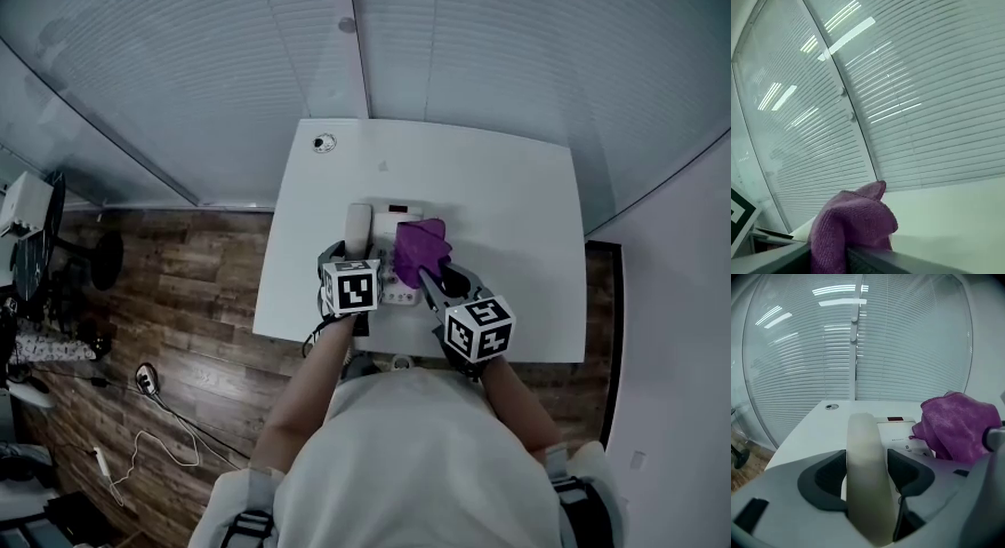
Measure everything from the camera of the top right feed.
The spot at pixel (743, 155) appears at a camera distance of 125.3 centimeters.
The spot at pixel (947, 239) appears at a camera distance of 21.5 centimeters.
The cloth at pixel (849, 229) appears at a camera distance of 8.2 centimeters.
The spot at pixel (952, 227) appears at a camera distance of 24.4 centimeters.
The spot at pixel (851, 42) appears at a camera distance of 54.8 centimeters.
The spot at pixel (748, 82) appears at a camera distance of 97.0 centimeters.
